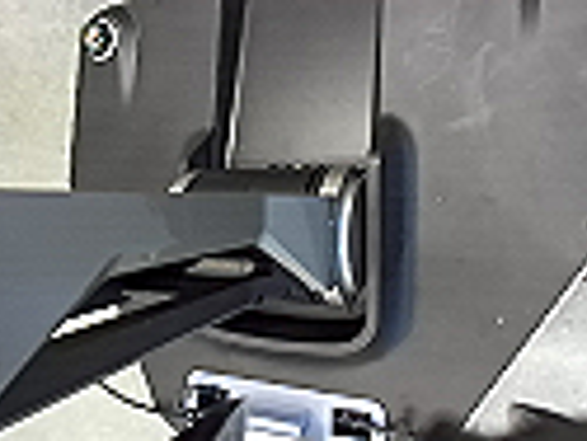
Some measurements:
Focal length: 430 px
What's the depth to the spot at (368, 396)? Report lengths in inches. 15.0 in
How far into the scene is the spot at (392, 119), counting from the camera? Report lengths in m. 0.393 m
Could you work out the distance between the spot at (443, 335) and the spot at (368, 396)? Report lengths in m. 0.089 m
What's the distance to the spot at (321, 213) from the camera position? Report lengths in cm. 31.0 cm
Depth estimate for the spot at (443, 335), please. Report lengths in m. 0.358 m
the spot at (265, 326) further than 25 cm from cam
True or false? true
